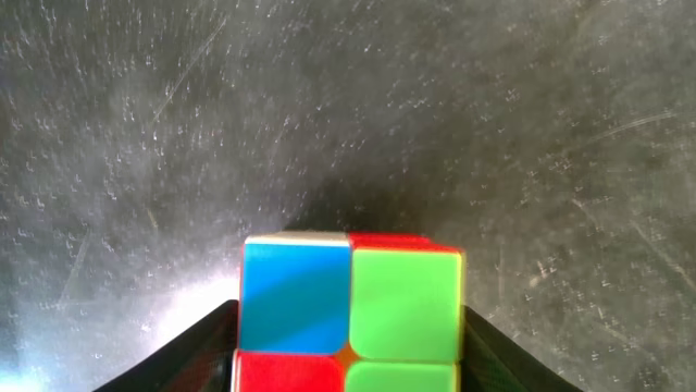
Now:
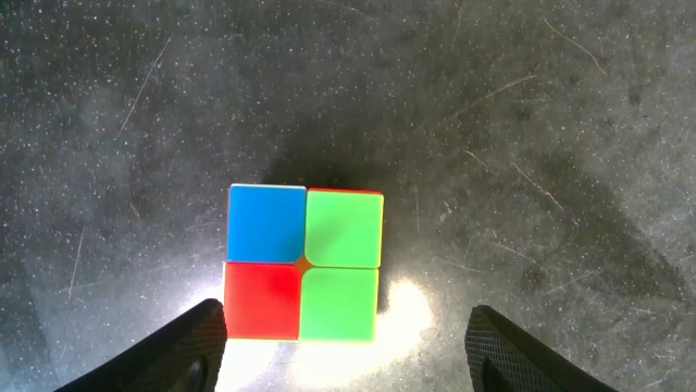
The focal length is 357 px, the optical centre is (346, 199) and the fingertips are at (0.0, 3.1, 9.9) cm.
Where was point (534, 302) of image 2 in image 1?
out of view
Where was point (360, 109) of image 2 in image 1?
[443, 130]
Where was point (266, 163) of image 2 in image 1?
[319, 183]
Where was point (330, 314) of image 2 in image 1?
out of view
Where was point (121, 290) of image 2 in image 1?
[120, 315]
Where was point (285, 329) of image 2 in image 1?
out of view
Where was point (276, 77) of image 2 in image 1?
[344, 80]
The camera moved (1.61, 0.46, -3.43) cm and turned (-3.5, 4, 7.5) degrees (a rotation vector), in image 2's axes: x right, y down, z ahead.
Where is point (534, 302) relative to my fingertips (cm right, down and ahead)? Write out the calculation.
Match in image 1: out of view, so can't triangulate
Estimated depth ~ 17.3 cm
Right of the camera = (x - centre x) * depth / focal length = (534 - 346) * 17.3 / 357 = 9.1 cm
Down from the camera = (y - centre y) * depth / focal length = (302 - 199) * 17.3 / 357 = 5.0 cm
Offset = (right, down, depth) - fingertips = (9.1, 5.0, 17.3) - (0.0, 3.1, 9.9) = (9.1, 1.9, 7.4) cm
Between the fingers? no
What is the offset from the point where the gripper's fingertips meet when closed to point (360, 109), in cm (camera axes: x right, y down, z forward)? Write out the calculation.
Match in image 1: (443, 130)
Lens distortion: small
Corrected for the turn = (443, 130) rotated by (3.5, -4, -7.5) degrees = (407, 98)
Disparity in x = 407 - 360 = 47 px
Pixels from centre = 407 - 346 = 61 px
Depth = (focal length * move right - pixels from centre * move ahead) / disparity = (357 * 1.61 - 61 * (-3.43)) / 47 = (574.77 - (-209.23)) / 47 = 784 / 47 = 16.7 cm
Right of the camera = (x - centre x) * depth / focal length = (360 - 346) * 16.7 / 357 = 0.7 cm
Down from the camera = (y - centre y) * depth / focal length = (109 - 199) * 16.7 / 357 = -4.2 cm
Offset = (right, down, depth) - fingertips = (0.7, -4.2, 16.7) - (0.0, 3.1, 9.9) = (0.7, -7.3, 6.8) cm
Between the fingers? no
